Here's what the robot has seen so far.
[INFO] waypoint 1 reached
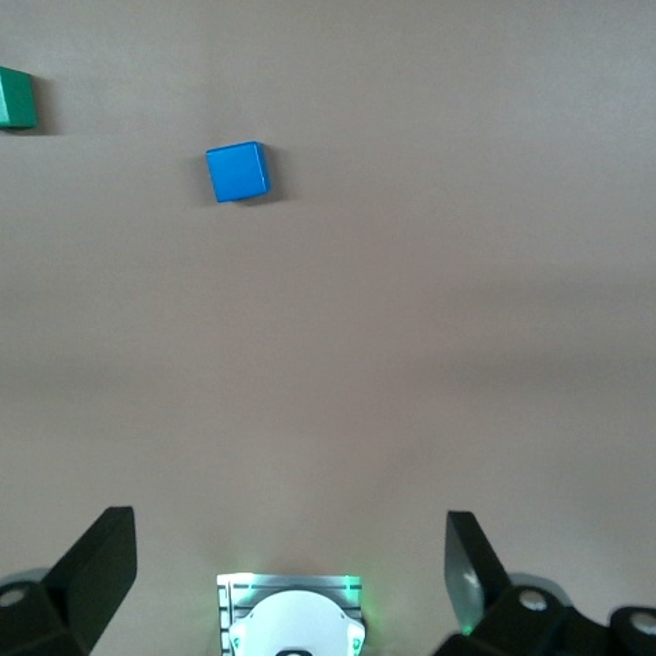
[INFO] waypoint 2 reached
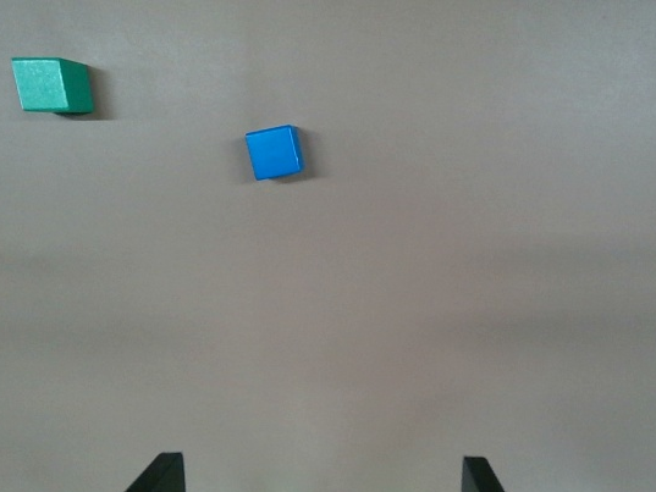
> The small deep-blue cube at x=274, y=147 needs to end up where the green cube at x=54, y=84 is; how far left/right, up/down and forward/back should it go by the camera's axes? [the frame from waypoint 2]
left: 0.216 metres, up: 0.055 metres, back: 0.028 metres
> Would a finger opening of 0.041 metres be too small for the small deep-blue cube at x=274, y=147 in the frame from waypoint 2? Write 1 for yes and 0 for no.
1
